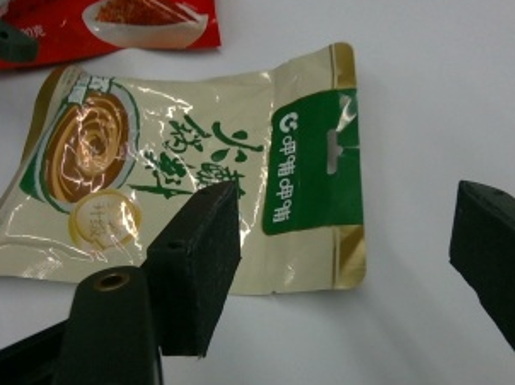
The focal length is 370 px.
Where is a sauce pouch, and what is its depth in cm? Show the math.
Pixel: (185, 164)
Opposite edges: (9, 186), (358, 166)
Size in the image = sqrt((358 - 9)^2 + (186 - 166)^2) = 350 px
Real size: about 16.4 cm
Depth = focal length * real size / size in the image = 370 * 16.4 / 350 = 17.3 cm
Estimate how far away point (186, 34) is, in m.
0.223
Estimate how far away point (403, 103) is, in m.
0.216
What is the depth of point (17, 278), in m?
0.160
